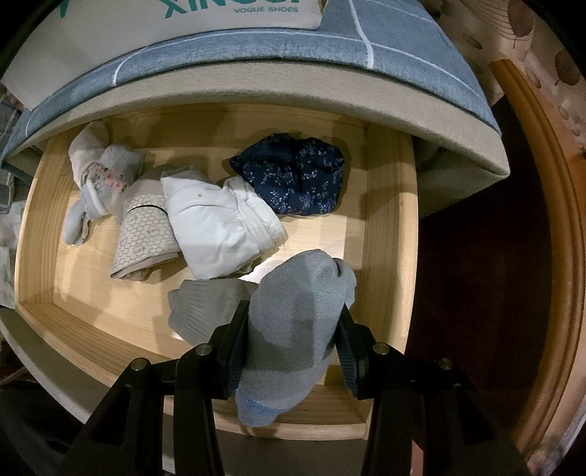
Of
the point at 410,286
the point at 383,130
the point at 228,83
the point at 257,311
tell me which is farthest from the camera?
the point at 383,130

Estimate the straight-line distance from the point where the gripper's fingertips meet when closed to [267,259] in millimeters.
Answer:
77

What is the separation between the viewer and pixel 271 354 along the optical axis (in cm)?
9.3

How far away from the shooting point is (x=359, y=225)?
0.206m

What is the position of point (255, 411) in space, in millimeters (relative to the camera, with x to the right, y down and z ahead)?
(-19, 85, 95)

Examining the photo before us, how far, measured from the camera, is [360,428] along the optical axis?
114 millimetres

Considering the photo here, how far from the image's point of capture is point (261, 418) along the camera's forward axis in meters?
0.096

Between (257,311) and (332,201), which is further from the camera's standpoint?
(332,201)

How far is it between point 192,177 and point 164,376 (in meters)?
0.150

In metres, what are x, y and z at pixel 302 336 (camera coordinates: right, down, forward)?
(0.005, 0.038, 0.092)

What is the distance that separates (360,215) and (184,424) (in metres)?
0.206

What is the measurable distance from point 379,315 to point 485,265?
0.130m

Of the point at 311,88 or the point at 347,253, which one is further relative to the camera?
the point at 347,253

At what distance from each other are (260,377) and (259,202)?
0.127m

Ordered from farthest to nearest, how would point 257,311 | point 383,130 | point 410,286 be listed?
point 383,130
point 410,286
point 257,311

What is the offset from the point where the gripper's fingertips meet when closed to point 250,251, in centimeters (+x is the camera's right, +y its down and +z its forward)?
(-3.2, -3.5, 4.0)

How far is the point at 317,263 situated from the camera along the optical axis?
0.102m

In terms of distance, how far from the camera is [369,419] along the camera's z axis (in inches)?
4.55

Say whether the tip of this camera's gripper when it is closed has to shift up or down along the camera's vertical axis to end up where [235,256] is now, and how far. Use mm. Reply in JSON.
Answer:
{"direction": "up", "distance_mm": 31}

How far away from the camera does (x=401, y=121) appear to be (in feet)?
0.243

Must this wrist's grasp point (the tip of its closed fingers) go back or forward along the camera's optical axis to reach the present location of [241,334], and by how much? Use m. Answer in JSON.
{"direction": "back", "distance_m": 0.037}

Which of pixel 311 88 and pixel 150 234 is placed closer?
pixel 311 88

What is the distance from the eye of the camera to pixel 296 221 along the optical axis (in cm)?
20.4

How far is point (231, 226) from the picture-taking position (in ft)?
0.535

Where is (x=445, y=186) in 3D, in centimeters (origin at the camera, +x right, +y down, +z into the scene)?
(10.6, -4.3, 12.6)

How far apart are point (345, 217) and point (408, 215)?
7.7cm

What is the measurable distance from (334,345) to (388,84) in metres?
0.125
